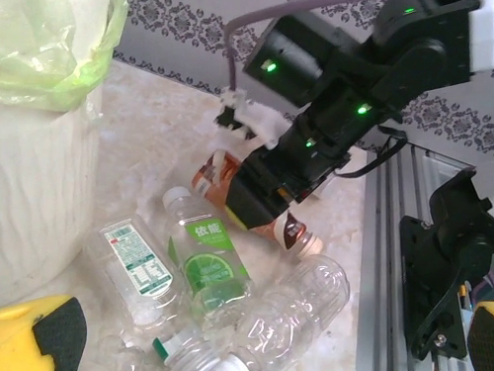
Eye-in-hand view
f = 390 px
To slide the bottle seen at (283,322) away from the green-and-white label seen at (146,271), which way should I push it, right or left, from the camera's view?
Right
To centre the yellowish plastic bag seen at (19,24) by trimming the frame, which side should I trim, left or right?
Right
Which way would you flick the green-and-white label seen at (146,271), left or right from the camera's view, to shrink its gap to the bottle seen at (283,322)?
Right
